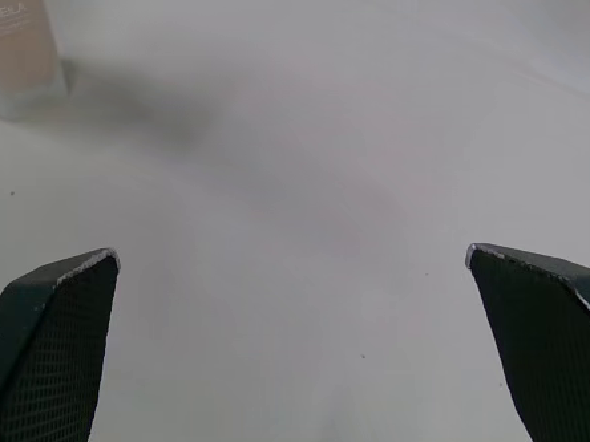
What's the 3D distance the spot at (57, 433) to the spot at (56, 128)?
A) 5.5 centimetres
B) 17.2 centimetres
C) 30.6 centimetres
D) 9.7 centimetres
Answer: B) 17.2 centimetres
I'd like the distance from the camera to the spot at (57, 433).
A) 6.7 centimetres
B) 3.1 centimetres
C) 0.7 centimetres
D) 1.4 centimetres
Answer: A) 6.7 centimetres
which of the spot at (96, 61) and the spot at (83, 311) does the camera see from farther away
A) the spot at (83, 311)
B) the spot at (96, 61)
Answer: B) the spot at (96, 61)
